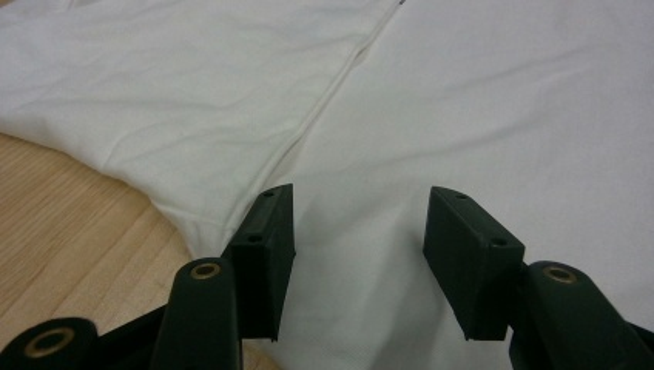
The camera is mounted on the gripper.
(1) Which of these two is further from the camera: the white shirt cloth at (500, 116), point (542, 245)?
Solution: white shirt cloth at (500, 116)
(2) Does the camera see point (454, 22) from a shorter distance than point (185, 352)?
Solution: No
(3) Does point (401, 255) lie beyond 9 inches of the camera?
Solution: No
